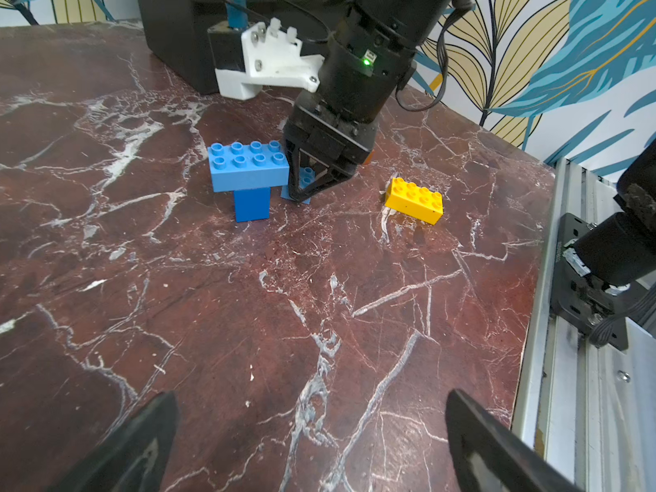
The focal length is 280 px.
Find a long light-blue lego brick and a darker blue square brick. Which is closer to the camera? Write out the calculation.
Long light-blue lego brick: at (247, 168), depth ≈ 22.4 cm
Darker blue square brick: at (253, 204), depth ≈ 25.7 cm
Depths: 22.4 < 25.7
Answer: long light-blue lego brick
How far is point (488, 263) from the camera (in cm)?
31.6
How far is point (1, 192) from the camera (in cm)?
22.6
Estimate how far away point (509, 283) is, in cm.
30.3
